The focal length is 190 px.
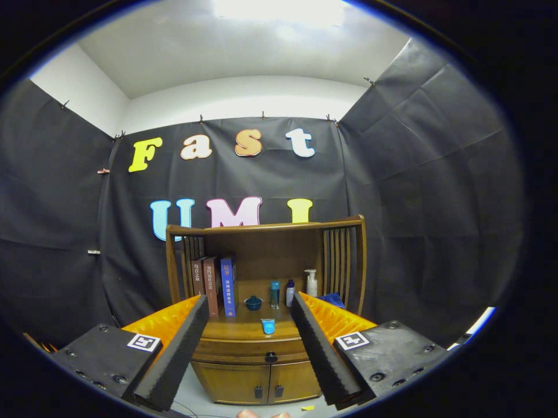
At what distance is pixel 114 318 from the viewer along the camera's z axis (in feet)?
2.355

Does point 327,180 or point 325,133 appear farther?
point 325,133

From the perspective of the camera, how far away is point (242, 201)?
115.9 cm

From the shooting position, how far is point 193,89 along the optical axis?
156.5 cm

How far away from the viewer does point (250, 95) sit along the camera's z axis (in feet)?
5.082

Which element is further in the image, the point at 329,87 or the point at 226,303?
the point at 329,87

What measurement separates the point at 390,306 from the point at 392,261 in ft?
1.000

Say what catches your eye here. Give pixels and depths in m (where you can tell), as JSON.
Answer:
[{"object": "pump bottle", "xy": [311, 283], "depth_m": 0.703}, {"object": "countertop", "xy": [234, 331], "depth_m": 0.472}, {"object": "blue bowl", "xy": [253, 302], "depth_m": 0.649}, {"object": "blue cup", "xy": [268, 326], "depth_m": 0.481}, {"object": "wooden cabinet", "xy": [251, 377]}, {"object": "dark knob", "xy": [271, 356], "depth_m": 0.397}]

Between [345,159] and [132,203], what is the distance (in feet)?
5.284

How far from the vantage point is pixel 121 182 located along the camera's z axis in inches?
41.17

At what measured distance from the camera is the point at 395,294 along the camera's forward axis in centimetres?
80.5

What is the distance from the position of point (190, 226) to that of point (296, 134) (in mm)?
1094

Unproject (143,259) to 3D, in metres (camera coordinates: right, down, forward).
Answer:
(-0.856, 0.368, 0.951)

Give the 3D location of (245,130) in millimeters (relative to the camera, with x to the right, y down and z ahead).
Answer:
(-235, -696, 1331)

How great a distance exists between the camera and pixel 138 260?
94.5cm

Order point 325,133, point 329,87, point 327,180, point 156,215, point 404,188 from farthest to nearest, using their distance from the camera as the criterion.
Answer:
1. point 329,87
2. point 325,133
3. point 327,180
4. point 156,215
5. point 404,188

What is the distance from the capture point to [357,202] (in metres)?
1.267

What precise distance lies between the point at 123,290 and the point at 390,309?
1735mm
